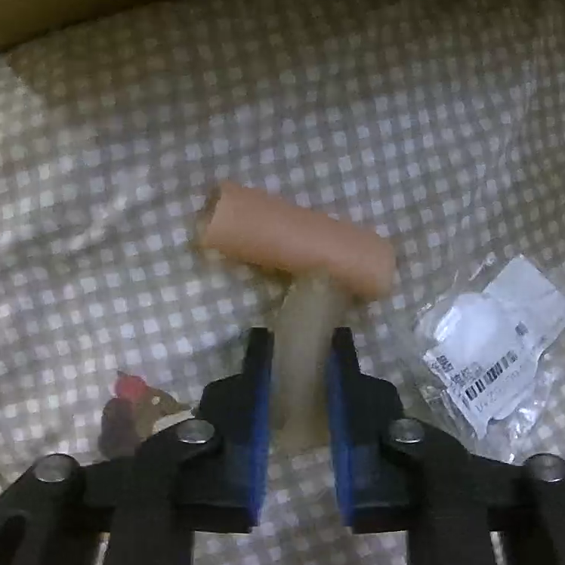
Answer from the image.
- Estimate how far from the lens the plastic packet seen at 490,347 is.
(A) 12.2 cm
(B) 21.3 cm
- A
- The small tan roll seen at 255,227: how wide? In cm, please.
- 1.7 cm.
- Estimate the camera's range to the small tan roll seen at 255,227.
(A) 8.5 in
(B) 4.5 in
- B
